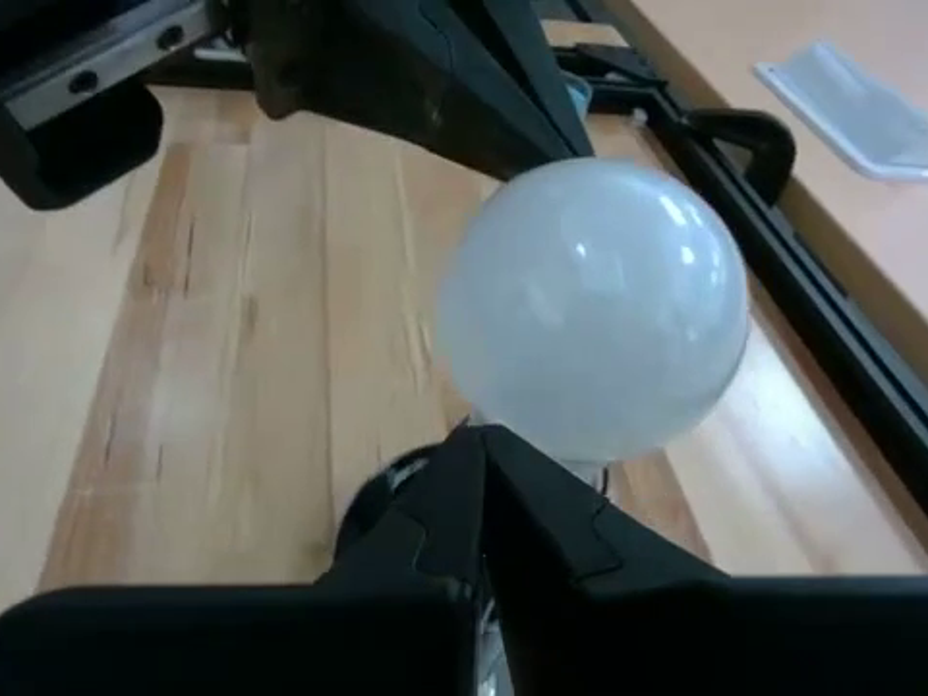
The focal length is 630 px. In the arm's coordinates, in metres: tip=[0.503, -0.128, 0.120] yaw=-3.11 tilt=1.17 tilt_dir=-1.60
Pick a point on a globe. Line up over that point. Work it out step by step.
Globe: at (590, 310)
Spot straight below the gripper: (410, 680)
Offset right in the image ~ 0.015 m
Offset up in the image ~ 0.021 m
Image right, in the arm's axes = (cos(yaw), sin(yaw)) = (cos(-3.11), sin(-3.11)) = (-1.000, -0.032)
Image up, in the arm's axes = (-sin(yaw), cos(yaw)) = (0.032, -1.000)
Move = offset right * image right + offset up * image up = 0.015 * (-1.000, -0.032) + 0.021 * (0.032, -1.000) = (-0.014, -0.021) m
Target = tip + move = (0.503, -0.128) + (-0.014, -0.021) = (0.489, -0.149) m
Distance to move = sqrt((-0.014)**2 + (-0.021)**2) = 0.025 m
Already lined up (within 0.02 m)? 0.025 >= 0.02, so no
